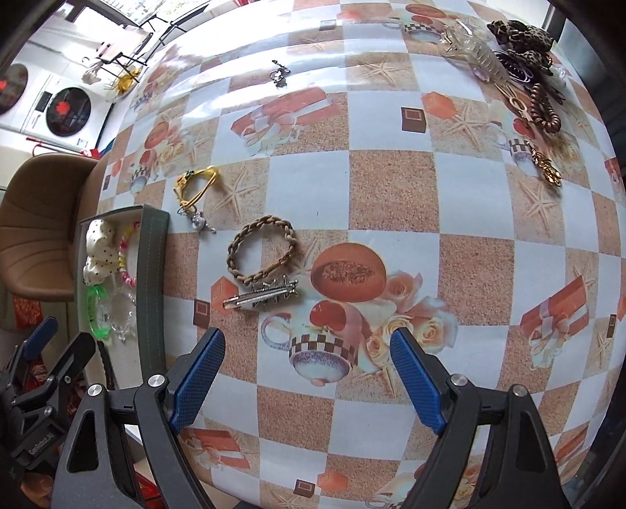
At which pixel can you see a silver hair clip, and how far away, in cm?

(262,297), 18cm

